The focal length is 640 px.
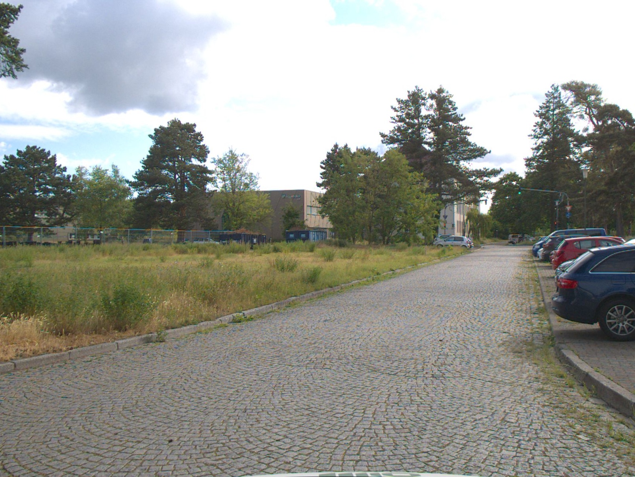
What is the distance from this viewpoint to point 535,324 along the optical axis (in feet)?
39.2

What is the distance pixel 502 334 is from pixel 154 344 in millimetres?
5564

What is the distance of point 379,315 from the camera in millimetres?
12874

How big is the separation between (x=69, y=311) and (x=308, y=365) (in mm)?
4241

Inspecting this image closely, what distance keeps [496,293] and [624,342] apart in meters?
7.93

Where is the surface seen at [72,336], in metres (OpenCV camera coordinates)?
(-3.70, 1.41, 9.78)

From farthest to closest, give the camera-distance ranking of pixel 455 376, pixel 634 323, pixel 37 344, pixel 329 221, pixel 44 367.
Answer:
pixel 329 221, pixel 634 323, pixel 37 344, pixel 44 367, pixel 455 376

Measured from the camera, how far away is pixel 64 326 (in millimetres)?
9897

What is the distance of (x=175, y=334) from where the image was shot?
10.8 metres

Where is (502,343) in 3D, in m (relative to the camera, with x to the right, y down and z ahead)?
(2.78, 1.51, 9.57)

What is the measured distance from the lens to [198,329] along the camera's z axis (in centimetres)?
1146

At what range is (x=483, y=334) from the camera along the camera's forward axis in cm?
1059

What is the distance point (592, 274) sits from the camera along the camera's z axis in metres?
9.97

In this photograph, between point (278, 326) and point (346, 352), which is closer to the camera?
point (346, 352)

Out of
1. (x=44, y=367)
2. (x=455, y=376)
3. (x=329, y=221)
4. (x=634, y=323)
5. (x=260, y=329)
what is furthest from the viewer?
(x=329, y=221)

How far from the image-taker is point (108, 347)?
30.9ft

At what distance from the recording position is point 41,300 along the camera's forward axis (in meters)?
9.91

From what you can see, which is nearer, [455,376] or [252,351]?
[455,376]

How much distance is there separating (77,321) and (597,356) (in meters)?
7.50

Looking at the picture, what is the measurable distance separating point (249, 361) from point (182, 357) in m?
1.08

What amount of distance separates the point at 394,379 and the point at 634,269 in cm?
490

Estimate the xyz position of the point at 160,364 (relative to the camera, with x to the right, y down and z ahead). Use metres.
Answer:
(-1.95, 1.49, 8.06)
